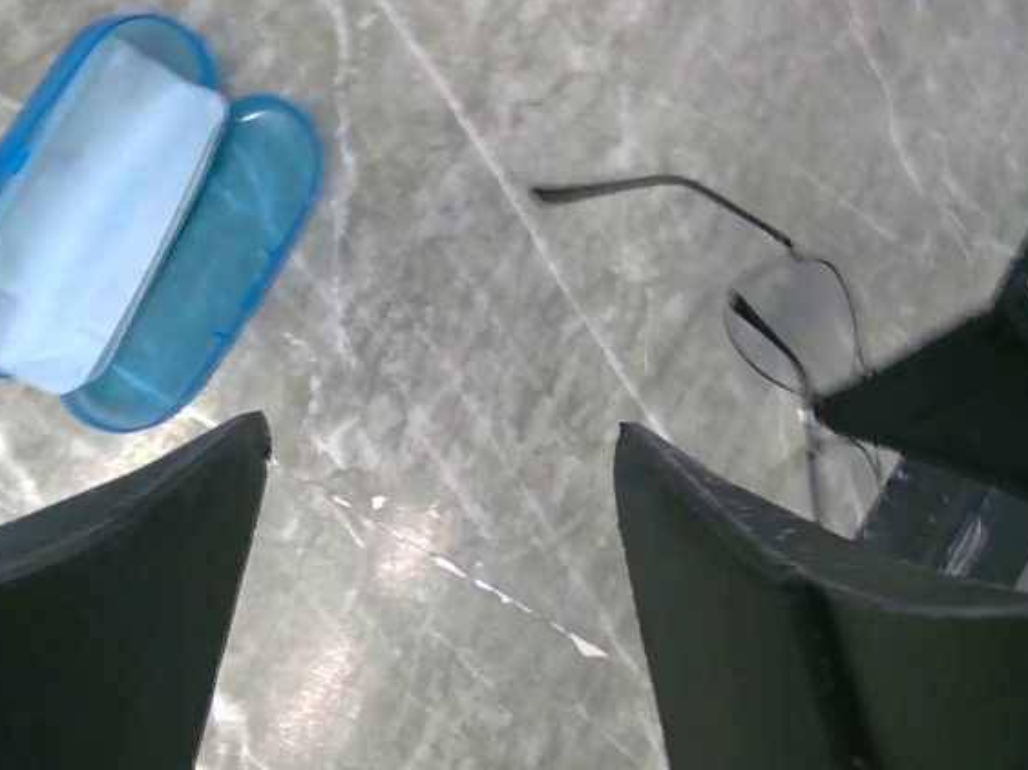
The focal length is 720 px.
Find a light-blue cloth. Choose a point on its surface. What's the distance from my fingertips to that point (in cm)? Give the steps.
Where the fingertips would meet: at (438, 436), depth ≈ 14.9 cm
Light-blue cloth: at (57, 269), depth ≈ 29.5 cm
Forward = object depth - fingertip depth = 29.5 - 14.9 = 14.6 cm
Right of the fingertips ≈ -16.4 cm
Down from the fingertips ≈ -5.2 cm
Distance = √(forward² + right² + down²) = √(14.6² + (-16.4)² + (-5.2)²) = 22.6 cm
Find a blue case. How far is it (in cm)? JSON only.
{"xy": [252, 208], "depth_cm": 32.9}
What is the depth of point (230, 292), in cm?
32.8
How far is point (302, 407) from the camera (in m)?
0.339
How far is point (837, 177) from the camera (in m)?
0.403
